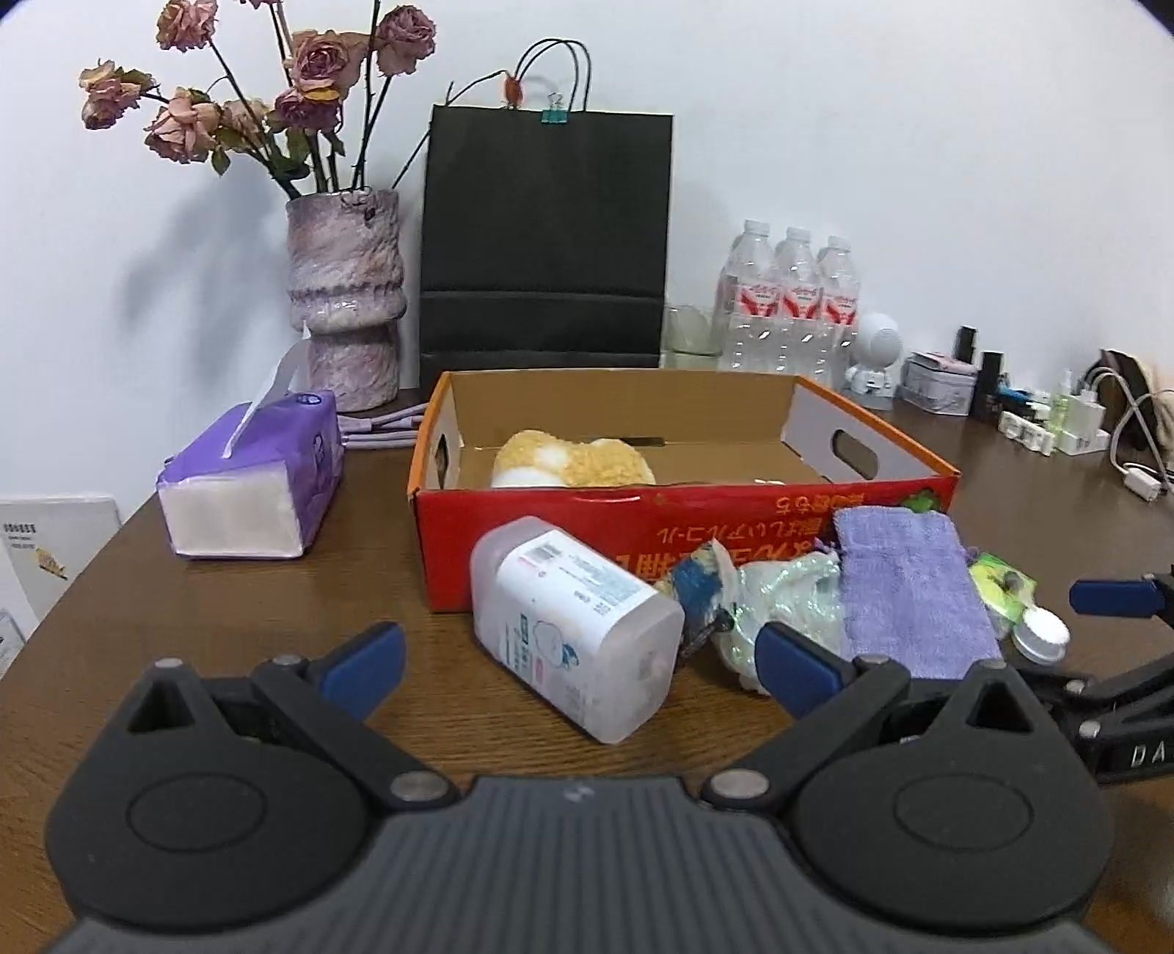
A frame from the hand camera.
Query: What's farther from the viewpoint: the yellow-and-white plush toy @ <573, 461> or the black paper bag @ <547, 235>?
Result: the black paper bag
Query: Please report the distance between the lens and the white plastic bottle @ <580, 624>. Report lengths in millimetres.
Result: 189mm
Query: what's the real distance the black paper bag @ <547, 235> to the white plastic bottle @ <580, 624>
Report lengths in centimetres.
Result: 44.6cm
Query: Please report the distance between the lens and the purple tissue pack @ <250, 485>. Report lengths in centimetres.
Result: 28.1cm
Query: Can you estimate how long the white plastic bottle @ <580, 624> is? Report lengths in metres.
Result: 0.099m
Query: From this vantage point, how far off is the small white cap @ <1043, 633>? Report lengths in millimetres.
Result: 235mm
